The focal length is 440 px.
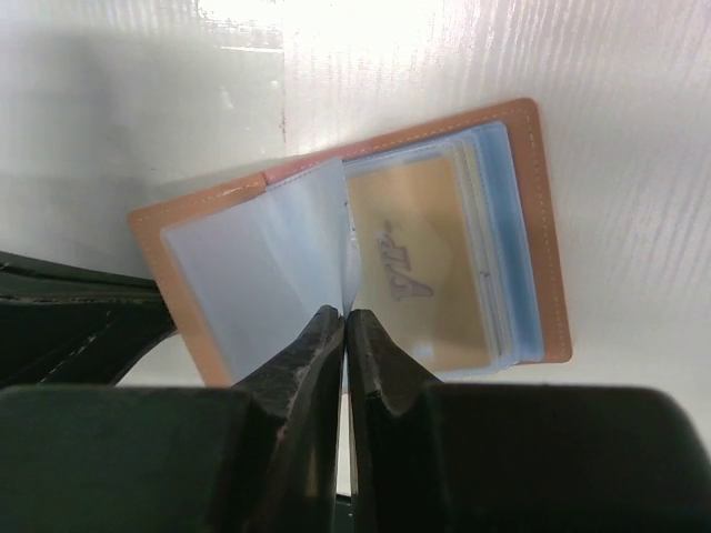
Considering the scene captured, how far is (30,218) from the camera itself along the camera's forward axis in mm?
195

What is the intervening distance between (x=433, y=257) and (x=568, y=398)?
14.1 centimetres

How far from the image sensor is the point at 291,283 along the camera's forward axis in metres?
0.176

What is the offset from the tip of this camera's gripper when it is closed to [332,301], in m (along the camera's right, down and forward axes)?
(-0.006, -0.004, 0.024)

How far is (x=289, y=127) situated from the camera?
0.163 metres

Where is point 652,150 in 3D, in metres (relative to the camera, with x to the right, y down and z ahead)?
(0.104, -0.040, 0.150)

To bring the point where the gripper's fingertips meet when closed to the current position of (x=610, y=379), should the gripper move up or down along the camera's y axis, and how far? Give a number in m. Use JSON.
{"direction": "down", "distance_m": 0.031}

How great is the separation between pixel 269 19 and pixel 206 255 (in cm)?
9.2

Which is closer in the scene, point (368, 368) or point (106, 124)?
point (368, 368)

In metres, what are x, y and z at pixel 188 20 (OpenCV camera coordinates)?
(-0.060, -0.088, 0.153)

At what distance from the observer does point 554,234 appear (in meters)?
0.164

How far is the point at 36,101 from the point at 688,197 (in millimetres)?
254

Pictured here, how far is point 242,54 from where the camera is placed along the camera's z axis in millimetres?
155

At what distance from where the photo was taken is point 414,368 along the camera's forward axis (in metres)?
0.089

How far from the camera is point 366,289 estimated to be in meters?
0.179

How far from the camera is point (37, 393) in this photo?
0.032 metres

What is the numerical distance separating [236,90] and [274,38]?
2.4cm

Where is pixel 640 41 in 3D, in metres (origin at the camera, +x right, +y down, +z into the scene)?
(0.092, -0.072, 0.138)

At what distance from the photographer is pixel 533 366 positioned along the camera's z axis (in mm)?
191

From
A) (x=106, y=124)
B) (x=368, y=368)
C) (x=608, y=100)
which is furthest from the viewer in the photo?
(x=106, y=124)

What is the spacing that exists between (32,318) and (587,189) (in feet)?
0.644

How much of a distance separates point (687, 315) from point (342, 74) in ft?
0.541

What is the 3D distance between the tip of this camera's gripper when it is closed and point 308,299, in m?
0.033

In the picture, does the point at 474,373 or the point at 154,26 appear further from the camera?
the point at 474,373

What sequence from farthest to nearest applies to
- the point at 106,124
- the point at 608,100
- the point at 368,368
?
the point at 106,124 > the point at 608,100 > the point at 368,368

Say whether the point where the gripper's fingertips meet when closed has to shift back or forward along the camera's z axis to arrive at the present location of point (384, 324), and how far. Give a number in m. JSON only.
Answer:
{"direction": "forward", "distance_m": 0.035}
